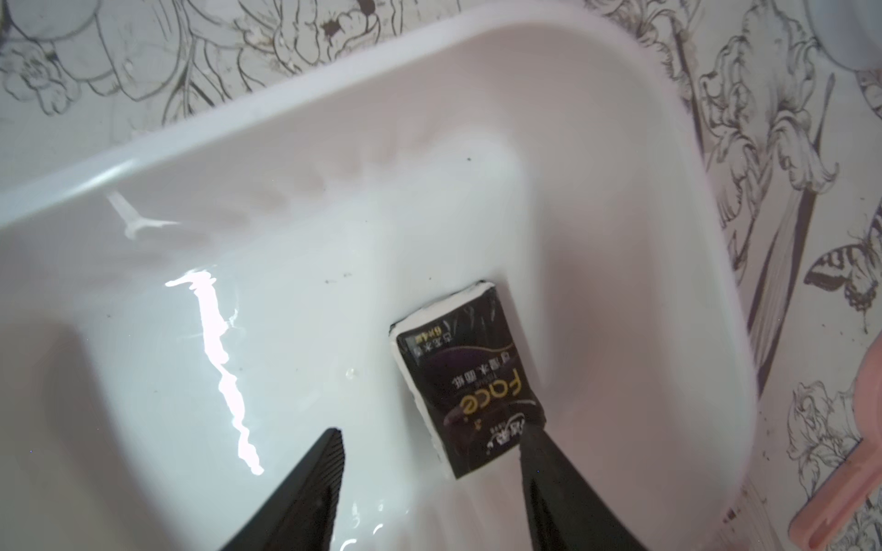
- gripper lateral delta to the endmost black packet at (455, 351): Right 0.3 inches.
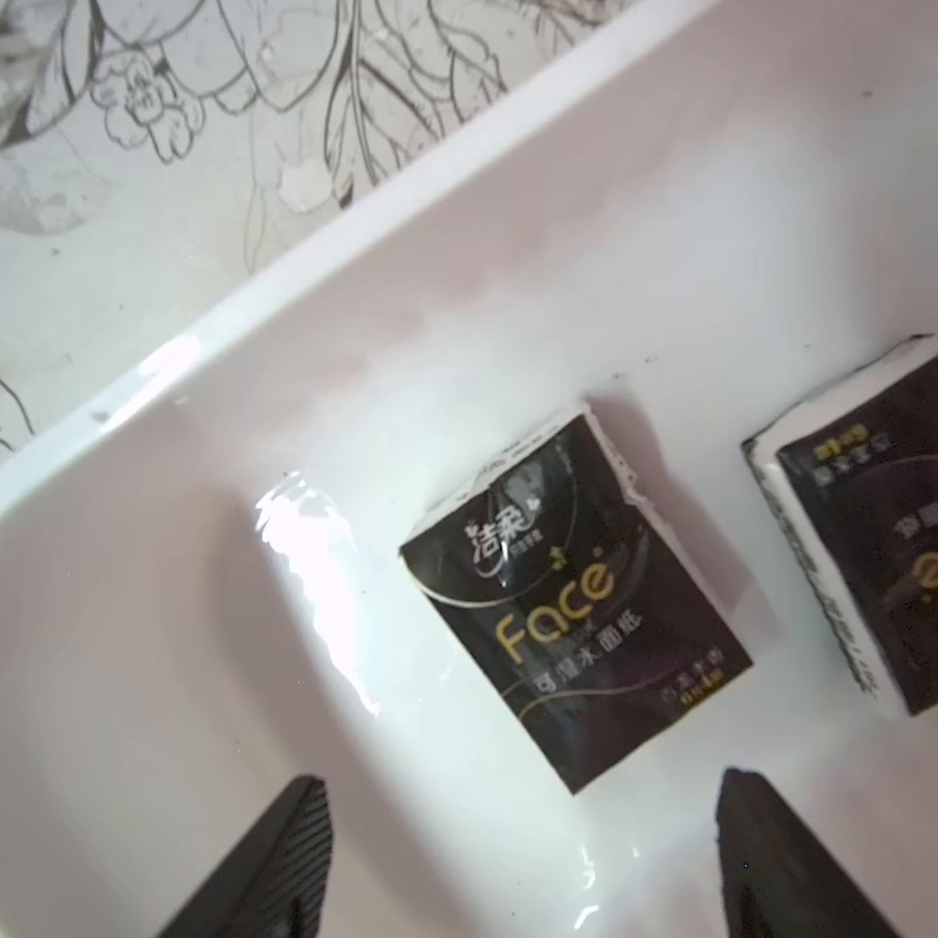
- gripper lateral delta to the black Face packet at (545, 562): Right 0.1 inches.
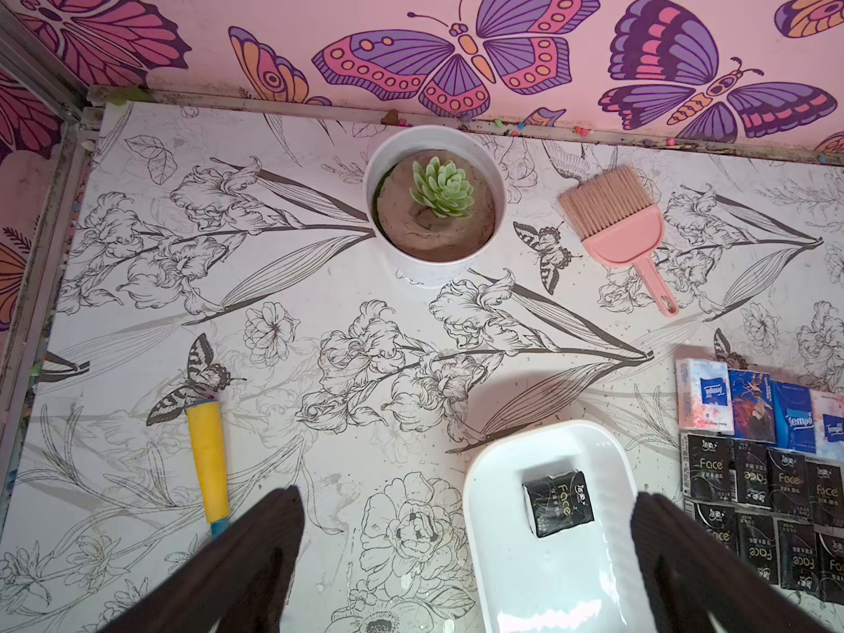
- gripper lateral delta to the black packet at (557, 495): Right 3.4 inches.
